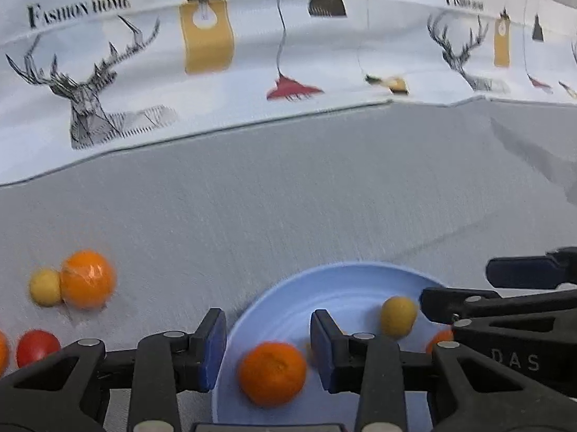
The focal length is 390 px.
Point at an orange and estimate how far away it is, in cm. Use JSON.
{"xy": [273, 374], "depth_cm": 20.0}
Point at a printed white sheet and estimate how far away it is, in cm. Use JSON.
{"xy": [229, 43], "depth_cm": 44.7}
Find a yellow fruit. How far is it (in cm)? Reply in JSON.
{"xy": [44, 288], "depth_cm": 23.1}
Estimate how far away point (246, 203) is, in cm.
33.2
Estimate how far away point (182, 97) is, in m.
0.437
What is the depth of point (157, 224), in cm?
30.5
